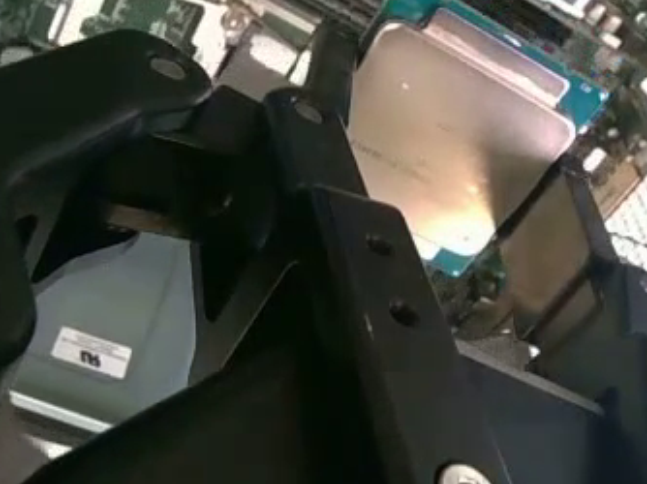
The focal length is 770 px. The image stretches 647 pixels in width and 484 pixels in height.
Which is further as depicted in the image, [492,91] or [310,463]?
[492,91]

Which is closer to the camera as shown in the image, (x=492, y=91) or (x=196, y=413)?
(x=196, y=413)

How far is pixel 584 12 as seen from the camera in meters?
0.273

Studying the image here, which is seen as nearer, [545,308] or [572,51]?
[545,308]

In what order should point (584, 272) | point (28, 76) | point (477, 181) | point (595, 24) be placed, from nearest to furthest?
point (28, 76) < point (584, 272) < point (477, 181) < point (595, 24)

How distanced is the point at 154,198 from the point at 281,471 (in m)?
0.049

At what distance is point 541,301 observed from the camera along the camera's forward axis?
0.129 meters

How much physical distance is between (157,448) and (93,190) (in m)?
0.042

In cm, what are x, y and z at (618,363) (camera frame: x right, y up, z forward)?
(3.8, -1.6, 9.7)

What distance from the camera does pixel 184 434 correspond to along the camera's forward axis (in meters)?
0.070

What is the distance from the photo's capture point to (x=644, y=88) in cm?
34.1

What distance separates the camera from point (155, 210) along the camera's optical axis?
10.8 centimetres

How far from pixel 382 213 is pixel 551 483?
0.118ft

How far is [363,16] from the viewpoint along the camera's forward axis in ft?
1.138

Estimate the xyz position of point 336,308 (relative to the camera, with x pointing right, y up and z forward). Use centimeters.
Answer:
(0.1, -0.7, 7.8)

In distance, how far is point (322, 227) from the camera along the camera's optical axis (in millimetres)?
87

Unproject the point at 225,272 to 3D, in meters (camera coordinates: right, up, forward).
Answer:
(-0.013, -0.004, 0.108)

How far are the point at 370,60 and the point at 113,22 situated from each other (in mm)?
265

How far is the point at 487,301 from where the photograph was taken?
1.370 feet

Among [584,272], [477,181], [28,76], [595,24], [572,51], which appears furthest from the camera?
[572,51]

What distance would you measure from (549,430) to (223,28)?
302 millimetres

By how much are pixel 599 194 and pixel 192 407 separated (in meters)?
0.339

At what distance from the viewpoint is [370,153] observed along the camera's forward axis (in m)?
0.142
